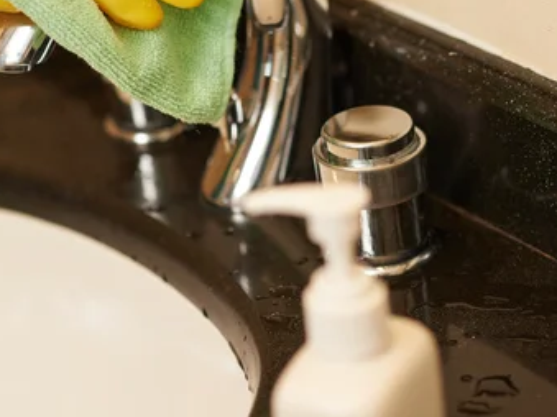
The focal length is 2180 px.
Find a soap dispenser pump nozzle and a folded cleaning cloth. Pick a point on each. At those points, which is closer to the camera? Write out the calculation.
Soap dispenser pump nozzle: pixel (340, 273), depth: about 81.4 cm
Folded cleaning cloth: pixel (183, 35), depth: about 99.8 cm
Depths: 81.4 < 99.8
Answer: soap dispenser pump nozzle
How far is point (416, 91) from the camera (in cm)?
103.0
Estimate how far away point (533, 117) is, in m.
0.968
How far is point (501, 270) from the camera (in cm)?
99.1
